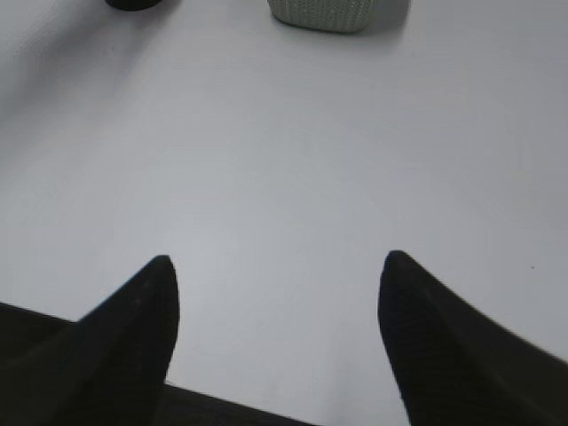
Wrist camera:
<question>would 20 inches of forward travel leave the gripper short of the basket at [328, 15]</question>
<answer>No</answer>
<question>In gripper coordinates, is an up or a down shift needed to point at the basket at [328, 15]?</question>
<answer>Up</answer>
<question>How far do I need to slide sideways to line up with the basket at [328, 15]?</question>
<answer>0.059 metres right</answer>
